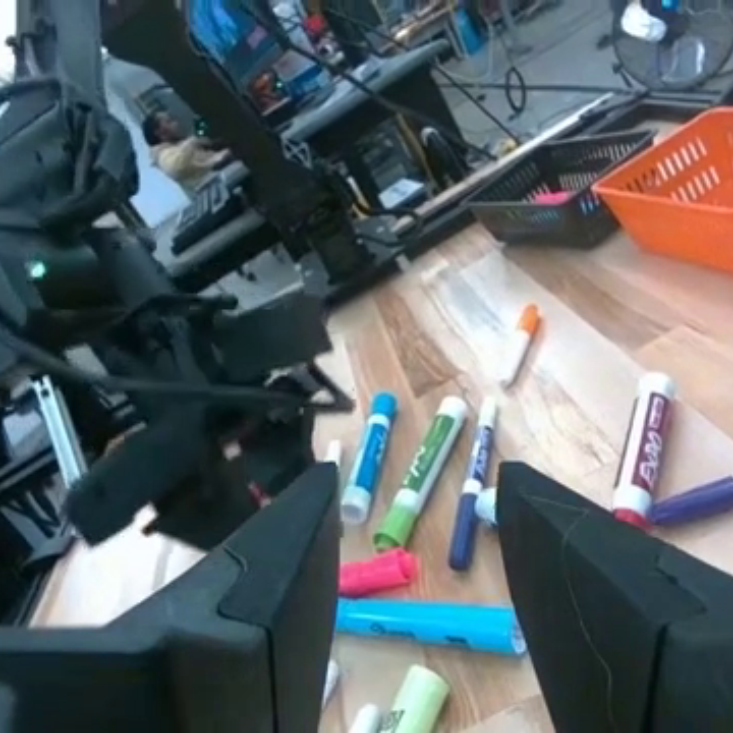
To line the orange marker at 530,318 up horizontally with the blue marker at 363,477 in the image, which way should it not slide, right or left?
Right
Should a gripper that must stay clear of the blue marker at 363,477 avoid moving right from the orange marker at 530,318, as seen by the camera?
No
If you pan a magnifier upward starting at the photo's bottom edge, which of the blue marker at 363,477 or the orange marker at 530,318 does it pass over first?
The blue marker
